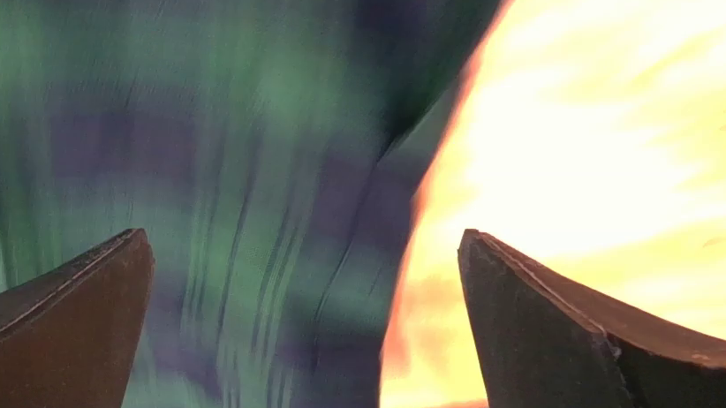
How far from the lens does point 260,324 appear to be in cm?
28.7

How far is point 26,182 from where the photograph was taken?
266 millimetres

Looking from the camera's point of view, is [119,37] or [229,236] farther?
[229,236]

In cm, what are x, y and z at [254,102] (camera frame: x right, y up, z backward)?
(-4.7, 4.4, -24.3)

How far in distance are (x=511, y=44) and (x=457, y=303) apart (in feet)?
0.392

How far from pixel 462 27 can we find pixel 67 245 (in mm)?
216

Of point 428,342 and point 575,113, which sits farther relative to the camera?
point 428,342

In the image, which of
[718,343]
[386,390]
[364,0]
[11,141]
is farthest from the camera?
[386,390]

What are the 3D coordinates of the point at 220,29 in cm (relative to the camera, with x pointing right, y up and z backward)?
(-6.0, 7.3, -23.2)

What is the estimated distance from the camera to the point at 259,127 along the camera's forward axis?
9.73 inches

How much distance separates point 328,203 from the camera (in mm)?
259

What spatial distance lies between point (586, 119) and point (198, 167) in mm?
168

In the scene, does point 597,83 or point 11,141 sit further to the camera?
point 11,141

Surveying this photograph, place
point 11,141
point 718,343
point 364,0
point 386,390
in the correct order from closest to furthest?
point 718,343 → point 364,0 → point 11,141 → point 386,390

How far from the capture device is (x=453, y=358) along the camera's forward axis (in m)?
0.286

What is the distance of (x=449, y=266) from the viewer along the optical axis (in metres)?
0.267

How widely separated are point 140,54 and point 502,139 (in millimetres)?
160

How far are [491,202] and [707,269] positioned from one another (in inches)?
3.77

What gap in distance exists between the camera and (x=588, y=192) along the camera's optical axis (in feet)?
0.816

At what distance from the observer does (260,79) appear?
0.784 ft

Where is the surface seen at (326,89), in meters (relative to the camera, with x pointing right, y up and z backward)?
(-0.016, 0.048, -0.239)

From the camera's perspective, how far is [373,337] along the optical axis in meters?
0.285

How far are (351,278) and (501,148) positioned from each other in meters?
0.091
